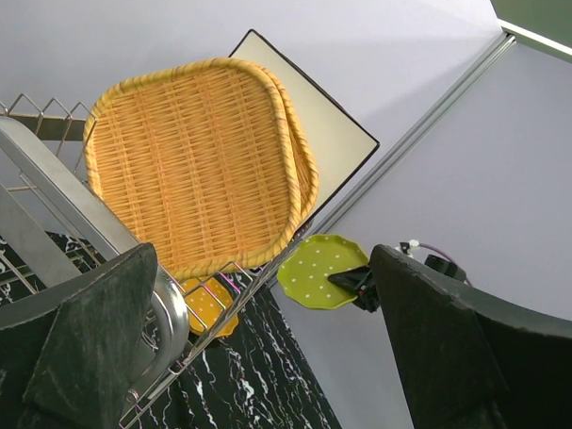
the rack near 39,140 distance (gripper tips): 16.8 centimetres
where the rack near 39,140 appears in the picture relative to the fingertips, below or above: above
